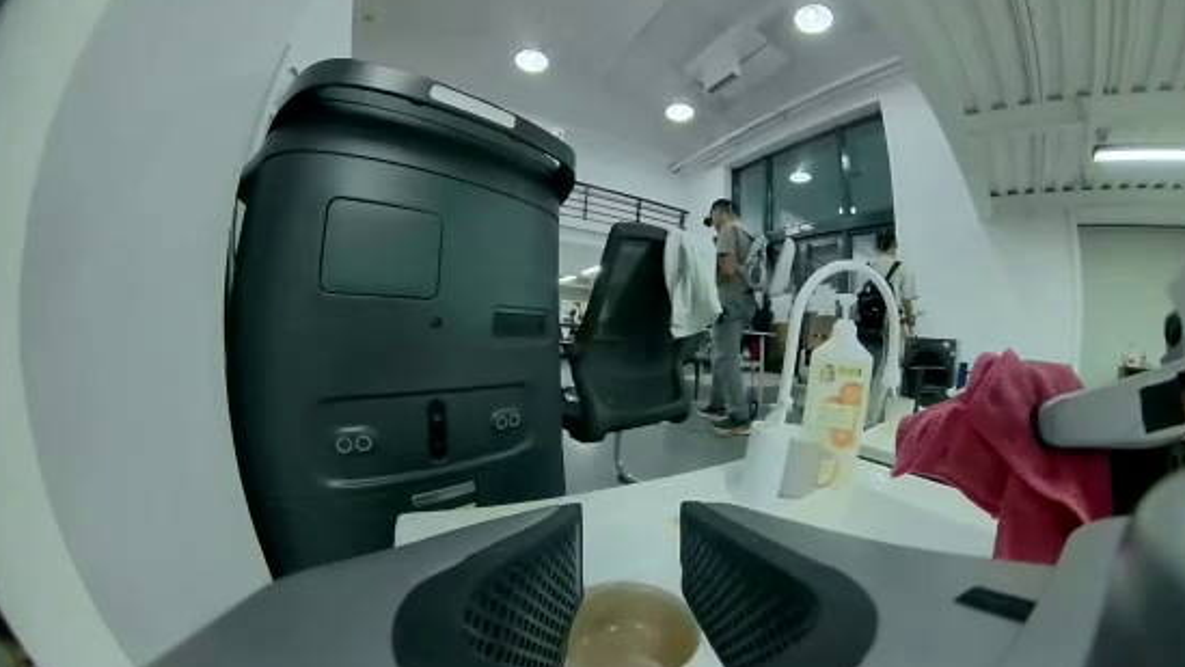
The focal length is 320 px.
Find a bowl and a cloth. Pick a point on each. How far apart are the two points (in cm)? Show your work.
Bowl: at (635, 637), depth: about 21.2 cm
Cloth: at (687, 262), depth: about 86.4 cm
Gap in the image plane: about 50.0 cm
Depth gap = 86.4 - 21.2 = 65.2 cm
Straight-line distance = sqrt(gap in the image plane^2 + depth gap^2) = sqrt(50.0^2 + 65.2^2) = 82.2 cm
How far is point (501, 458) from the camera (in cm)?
51.4
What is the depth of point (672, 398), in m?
1.117
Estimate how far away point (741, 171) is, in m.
6.220
